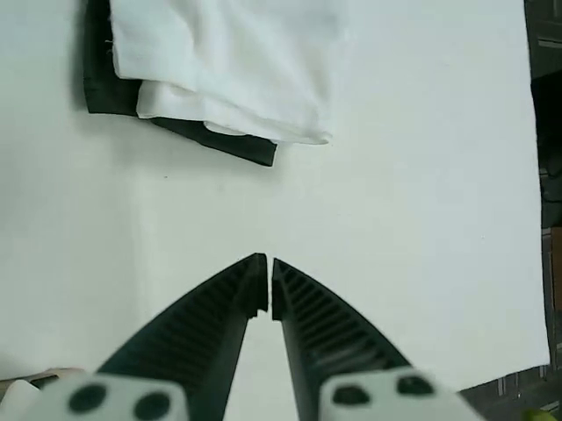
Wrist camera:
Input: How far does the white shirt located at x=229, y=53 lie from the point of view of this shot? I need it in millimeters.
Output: 233 mm
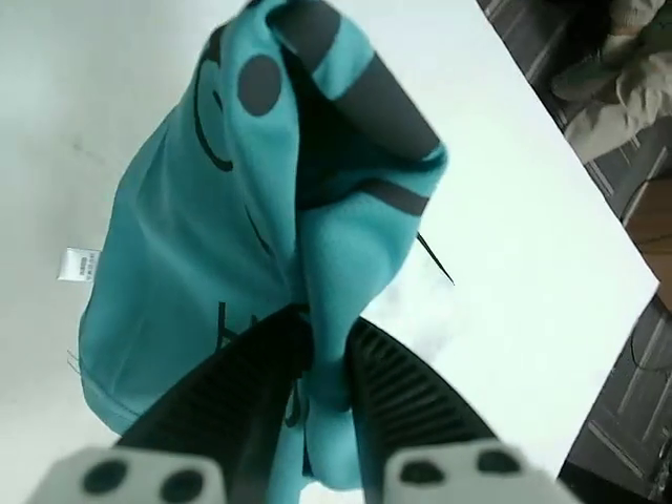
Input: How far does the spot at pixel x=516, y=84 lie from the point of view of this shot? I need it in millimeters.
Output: 422 mm
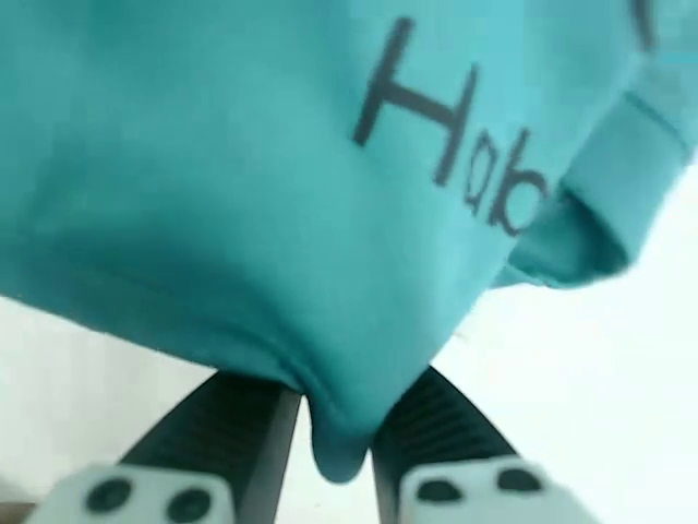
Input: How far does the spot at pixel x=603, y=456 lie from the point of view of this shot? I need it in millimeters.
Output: 210 mm
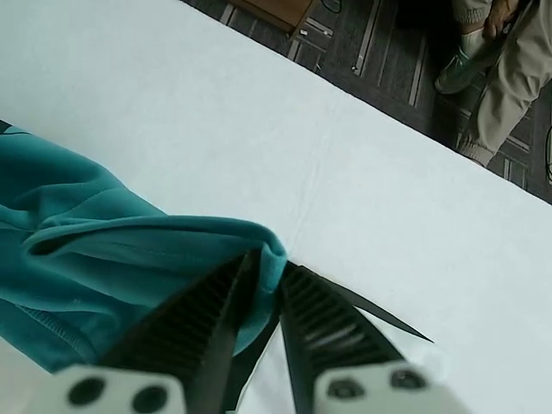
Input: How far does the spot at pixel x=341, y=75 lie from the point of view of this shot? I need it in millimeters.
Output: 1346 mm
